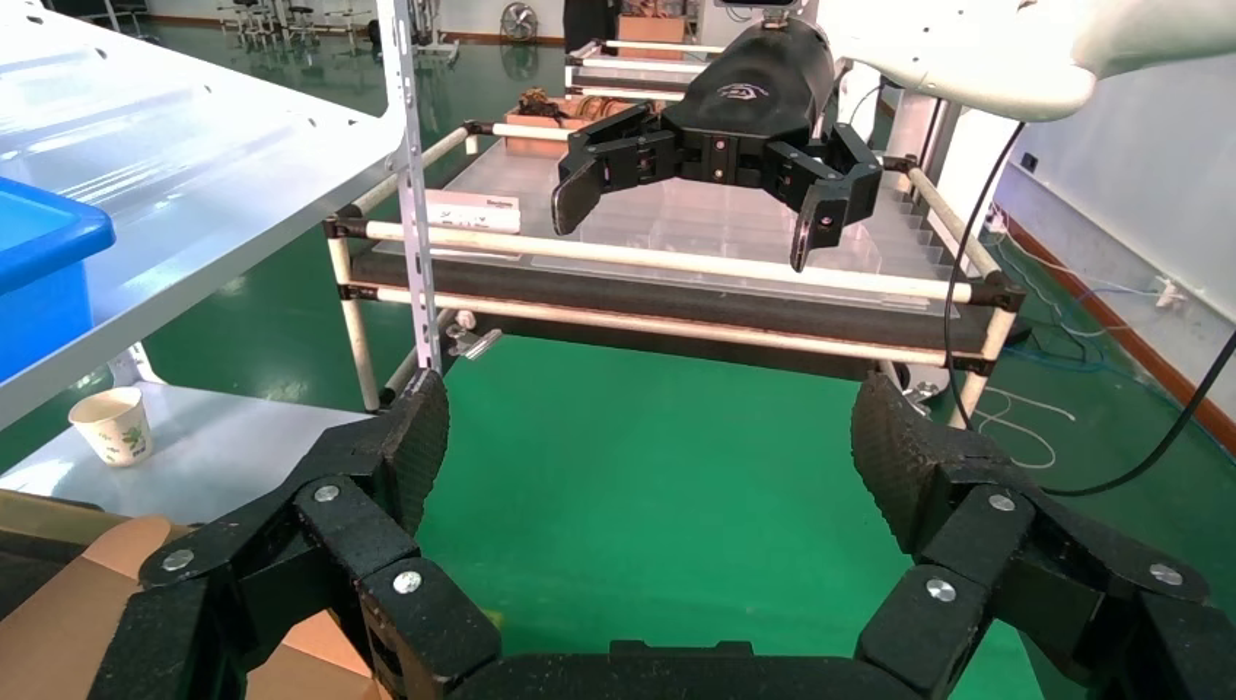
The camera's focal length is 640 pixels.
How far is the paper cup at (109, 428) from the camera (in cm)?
77.8
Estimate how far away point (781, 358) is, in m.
1.03
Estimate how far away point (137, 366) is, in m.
0.87
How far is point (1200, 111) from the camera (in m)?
2.16
